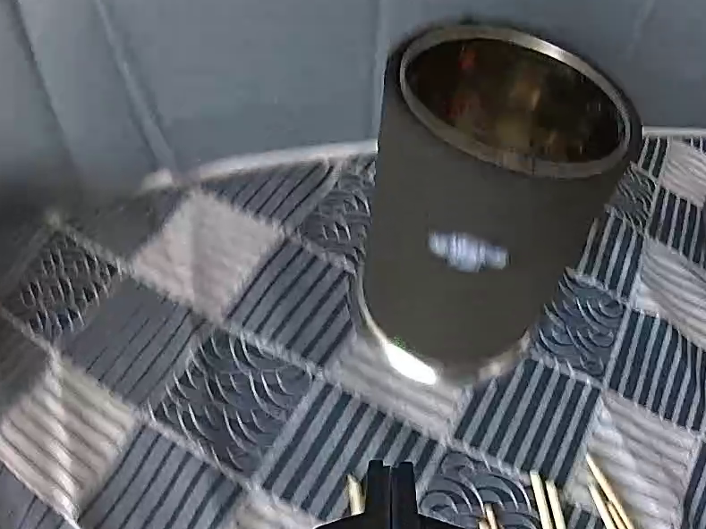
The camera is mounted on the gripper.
1. Is the tall black metal tumbler too wide for the fingers, given they open to 3 inches? Return JSON.
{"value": true}
2. In which direction, left or right, would the tall black metal tumbler need to slide to be horizontally centred in this wrist-camera image? Return JSON.
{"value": "left"}
